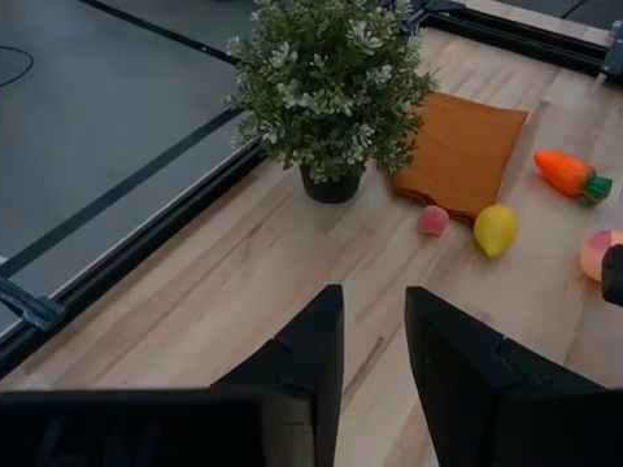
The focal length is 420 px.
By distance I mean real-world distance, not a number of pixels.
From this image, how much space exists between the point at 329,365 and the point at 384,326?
0.32 meters

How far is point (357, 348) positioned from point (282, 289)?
9.4cm

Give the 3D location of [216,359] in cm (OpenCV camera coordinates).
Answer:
(-8.3, 11.1, 37.1)

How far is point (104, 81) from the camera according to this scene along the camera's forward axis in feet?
7.62

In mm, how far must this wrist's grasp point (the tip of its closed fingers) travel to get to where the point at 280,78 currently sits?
289

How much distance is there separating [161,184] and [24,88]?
1.15m

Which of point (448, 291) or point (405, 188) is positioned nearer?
point (448, 291)

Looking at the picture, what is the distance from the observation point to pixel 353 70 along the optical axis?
34.0 centimetres

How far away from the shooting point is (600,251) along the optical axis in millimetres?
388

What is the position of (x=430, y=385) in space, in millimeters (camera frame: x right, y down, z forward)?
(25, 32, 86)

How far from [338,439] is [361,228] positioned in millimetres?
216

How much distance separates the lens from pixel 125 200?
173.5cm

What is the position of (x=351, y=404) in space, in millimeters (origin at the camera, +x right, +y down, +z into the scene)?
(33, 140, 342)

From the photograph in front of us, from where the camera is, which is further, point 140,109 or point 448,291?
point 140,109

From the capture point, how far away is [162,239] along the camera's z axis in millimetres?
453

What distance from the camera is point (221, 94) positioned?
2220mm

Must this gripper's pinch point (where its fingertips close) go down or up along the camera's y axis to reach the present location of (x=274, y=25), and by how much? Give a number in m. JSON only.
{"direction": "up", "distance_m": 0.195}

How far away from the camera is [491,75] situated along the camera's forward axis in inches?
25.88

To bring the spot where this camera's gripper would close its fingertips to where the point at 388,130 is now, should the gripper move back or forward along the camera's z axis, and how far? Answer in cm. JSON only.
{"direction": "forward", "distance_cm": 25.2}

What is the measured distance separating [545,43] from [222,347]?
721 millimetres

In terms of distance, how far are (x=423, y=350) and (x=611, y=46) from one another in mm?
823

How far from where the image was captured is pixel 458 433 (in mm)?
72

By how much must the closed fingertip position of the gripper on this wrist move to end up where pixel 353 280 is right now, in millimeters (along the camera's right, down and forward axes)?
(26, 27, 309)

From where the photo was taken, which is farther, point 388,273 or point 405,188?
point 405,188

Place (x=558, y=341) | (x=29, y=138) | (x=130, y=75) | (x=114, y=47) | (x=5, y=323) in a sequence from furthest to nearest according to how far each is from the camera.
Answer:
(x=114, y=47) → (x=130, y=75) → (x=29, y=138) → (x=5, y=323) → (x=558, y=341)

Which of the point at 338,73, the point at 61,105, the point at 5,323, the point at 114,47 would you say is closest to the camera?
the point at 338,73

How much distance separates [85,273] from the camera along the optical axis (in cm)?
41.6
